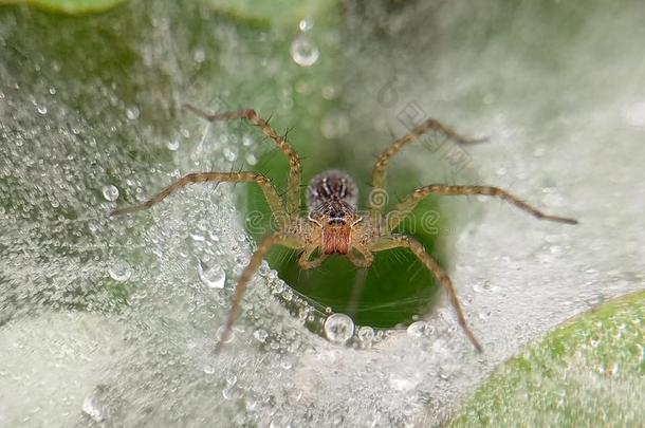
### In this picture, how far from the camera is the brown spider located at (338, 212)?
A) 0.065 meters
B) 0.100 meters
C) 0.043 meters
A) 0.065 meters

### Please report the distance between the lens and the surface at (523, 277).
A) 0.055 meters
B) 0.116 meters
A) 0.055 meters

### How far away from the viewer does the surface at (198, 272) sit?
A) 0.028 meters
B) 0.039 meters
C) 0.055 meters
D) 0.077 meters
C) 0.055 meters

### How far away does the surface at (429, 223) sit from the point where this was shot?
A) 0.014 meters
B) 0.063 meters
C) 0.029 meters
B) 0.063 meters

### Depth estimate for the surface at (108, 118), please.
A) 0.111 meters
B) 0.055 meters
C) 0.013 meters
D) 0.027 meters
B) 0.055 meters

